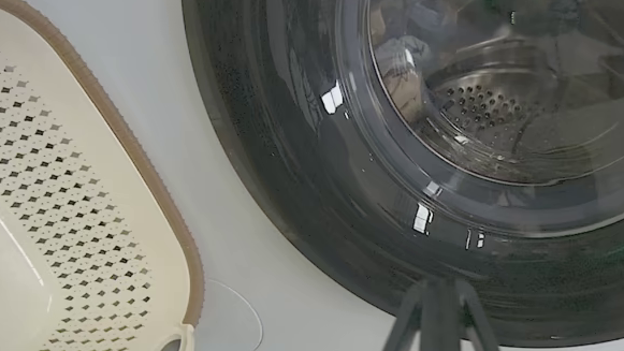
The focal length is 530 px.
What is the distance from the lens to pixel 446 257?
40.6 centimetres

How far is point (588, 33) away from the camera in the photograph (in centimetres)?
35.1

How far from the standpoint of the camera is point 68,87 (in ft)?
1.454

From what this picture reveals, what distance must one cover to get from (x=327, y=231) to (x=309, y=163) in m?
0.056

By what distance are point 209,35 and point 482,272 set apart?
0.869ft

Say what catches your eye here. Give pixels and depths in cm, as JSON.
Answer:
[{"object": "drum", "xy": [489, 112], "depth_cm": 40.8}]

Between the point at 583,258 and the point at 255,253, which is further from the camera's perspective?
the point at 255,253

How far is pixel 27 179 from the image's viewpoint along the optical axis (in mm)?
493

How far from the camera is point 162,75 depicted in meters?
0.457

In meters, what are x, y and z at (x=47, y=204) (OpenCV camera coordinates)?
(-0.215, 0.026, 0.500)

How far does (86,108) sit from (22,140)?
65 millimetres

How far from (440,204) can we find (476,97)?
94mm

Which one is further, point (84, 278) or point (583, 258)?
point (84, 278)

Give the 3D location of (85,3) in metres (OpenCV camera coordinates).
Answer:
(-0.166, -0.129, 0.452)

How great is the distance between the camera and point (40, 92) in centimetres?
45.0

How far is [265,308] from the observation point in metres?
0.540

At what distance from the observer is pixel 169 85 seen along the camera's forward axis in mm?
458
